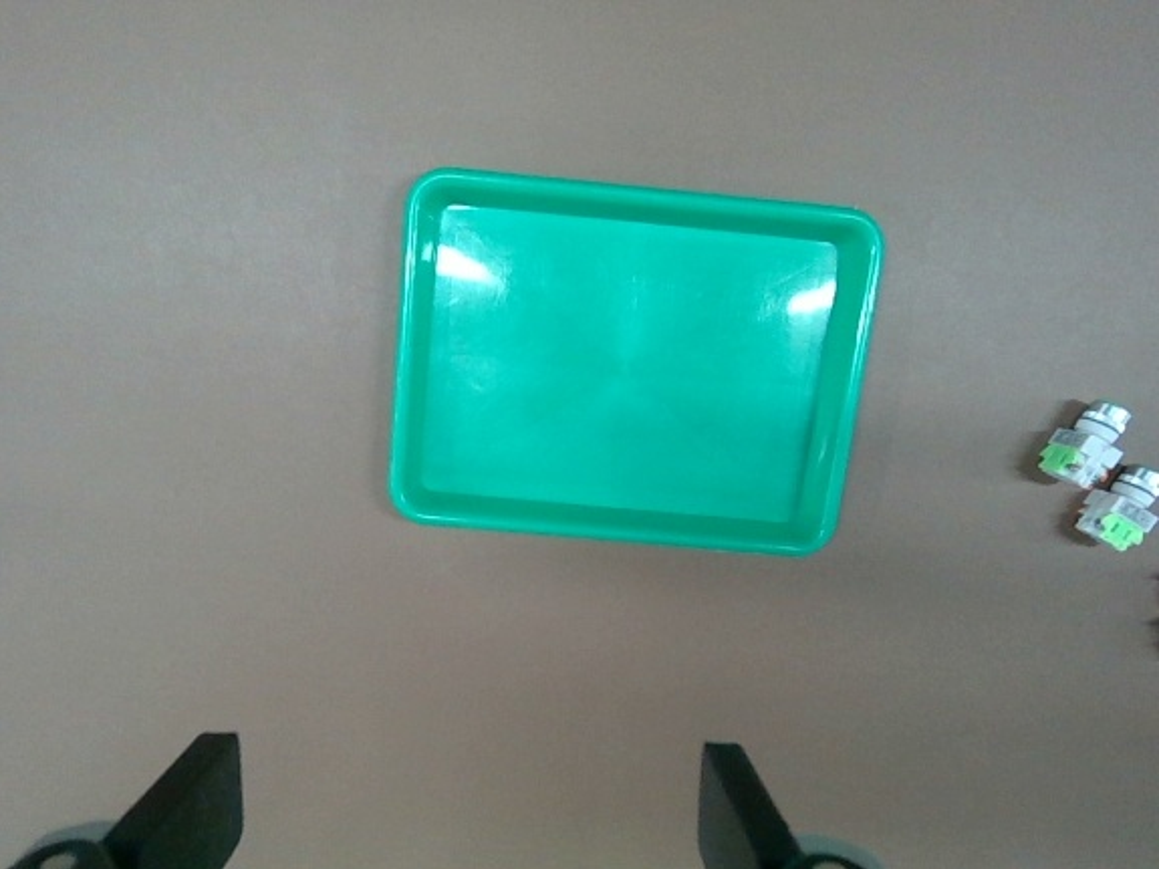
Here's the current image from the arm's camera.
Give me the width of the green tray, please. (Unit: m) Tell me briefly.
=> Something like 0.334 meters.
